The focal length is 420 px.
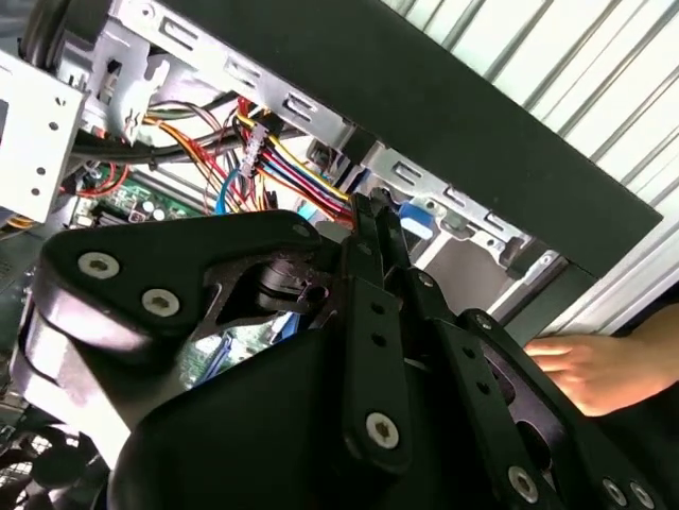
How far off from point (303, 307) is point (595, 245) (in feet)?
0.443

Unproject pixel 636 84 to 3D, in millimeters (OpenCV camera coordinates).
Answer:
(225, -127, 313)

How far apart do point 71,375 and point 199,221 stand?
1.57 inches

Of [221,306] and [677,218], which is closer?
[221,306]

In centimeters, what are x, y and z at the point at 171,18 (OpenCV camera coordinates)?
(-5.2, -7.3, 13.0)

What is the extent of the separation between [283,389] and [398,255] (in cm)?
7.2

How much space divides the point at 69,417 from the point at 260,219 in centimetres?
5.8

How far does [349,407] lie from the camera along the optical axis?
6.5 centimetres

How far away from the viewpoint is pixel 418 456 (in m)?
0.071

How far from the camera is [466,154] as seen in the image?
0.503 ft

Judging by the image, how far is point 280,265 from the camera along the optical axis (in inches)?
4.25

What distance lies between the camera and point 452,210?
18.4 cm

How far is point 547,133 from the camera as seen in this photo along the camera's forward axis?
0.150m

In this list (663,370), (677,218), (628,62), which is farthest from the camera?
(663,370)

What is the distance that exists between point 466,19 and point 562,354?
33.2 cm

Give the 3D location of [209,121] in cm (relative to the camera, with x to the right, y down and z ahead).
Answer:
(-8.6, -8.7, 27.8)

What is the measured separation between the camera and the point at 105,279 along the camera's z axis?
0.227 feet

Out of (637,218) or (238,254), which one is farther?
(637,218)

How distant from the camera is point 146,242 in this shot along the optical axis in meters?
0.082

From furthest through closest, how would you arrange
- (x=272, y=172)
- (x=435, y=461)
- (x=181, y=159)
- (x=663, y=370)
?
(x=663, y=370)
(x=181, y=159)
(x=272, y=172)
(x=435, y=461)

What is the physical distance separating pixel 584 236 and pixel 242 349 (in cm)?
32.2

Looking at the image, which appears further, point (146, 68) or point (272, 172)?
point (146, 68)

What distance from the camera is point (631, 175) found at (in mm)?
352
